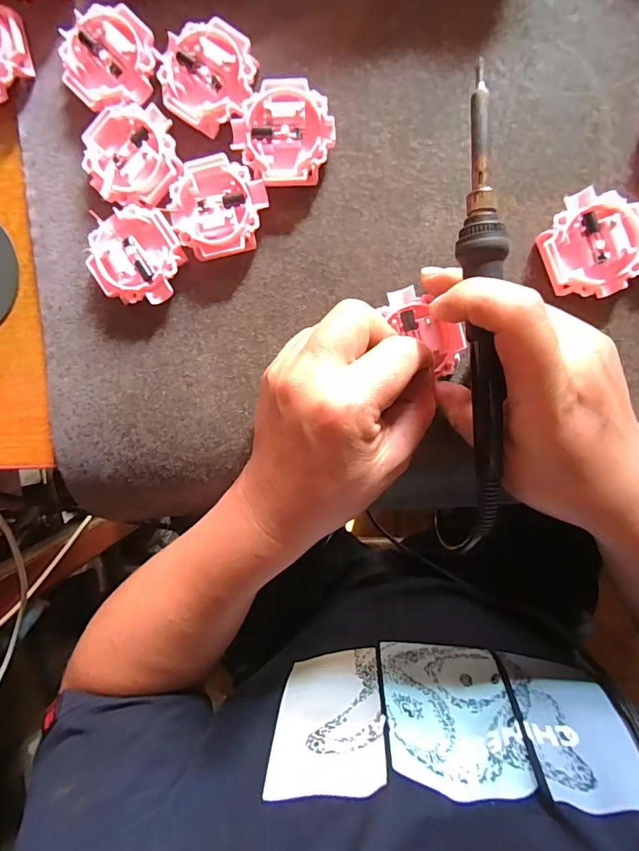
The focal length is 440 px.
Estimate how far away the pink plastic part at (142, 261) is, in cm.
25.8
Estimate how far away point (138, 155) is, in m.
0.25
